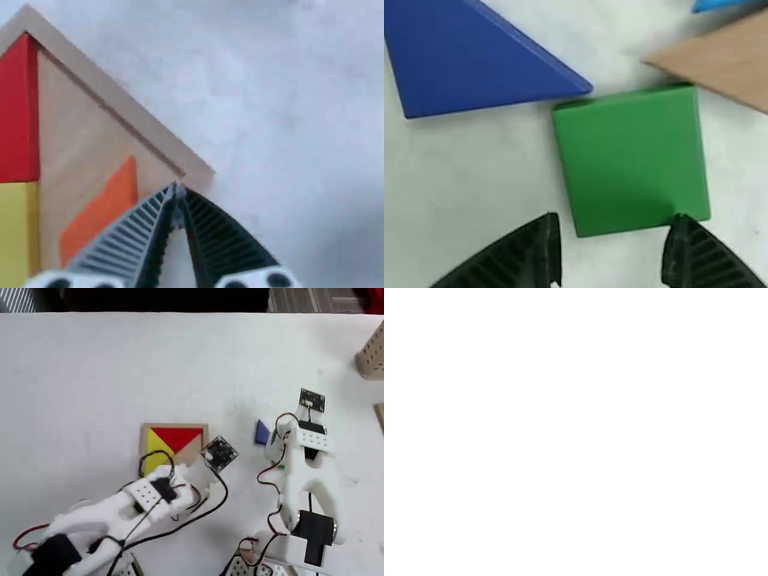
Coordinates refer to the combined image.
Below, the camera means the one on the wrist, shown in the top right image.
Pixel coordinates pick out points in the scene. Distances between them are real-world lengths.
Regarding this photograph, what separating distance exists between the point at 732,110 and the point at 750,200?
25mm

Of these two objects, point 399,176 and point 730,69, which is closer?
point 730,69

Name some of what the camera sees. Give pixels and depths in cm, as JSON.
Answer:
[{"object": "green square", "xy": [629, 158], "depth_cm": 12.2}, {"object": "bare-wood triangle", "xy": [757, 50], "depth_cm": 11.1}]

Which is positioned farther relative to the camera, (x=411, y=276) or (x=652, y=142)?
(x=411, y=276)

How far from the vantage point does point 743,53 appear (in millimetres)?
112

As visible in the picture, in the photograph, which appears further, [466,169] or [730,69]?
[466,169]

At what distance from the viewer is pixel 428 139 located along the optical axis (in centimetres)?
13.5

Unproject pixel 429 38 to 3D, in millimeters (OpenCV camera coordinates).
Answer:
(-34, -25, 119)

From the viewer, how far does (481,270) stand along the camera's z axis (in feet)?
0.337

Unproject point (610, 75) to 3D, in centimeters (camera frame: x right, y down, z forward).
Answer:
(0.9, -1.7, 12.5)

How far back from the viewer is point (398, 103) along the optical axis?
13.3 cm

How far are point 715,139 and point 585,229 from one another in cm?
4.1

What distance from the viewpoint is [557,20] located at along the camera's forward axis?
0.401ft

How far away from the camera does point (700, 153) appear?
0.393 feet

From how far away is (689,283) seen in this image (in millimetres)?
101

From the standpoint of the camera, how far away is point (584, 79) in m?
0.120

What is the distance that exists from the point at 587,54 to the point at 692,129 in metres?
0.032
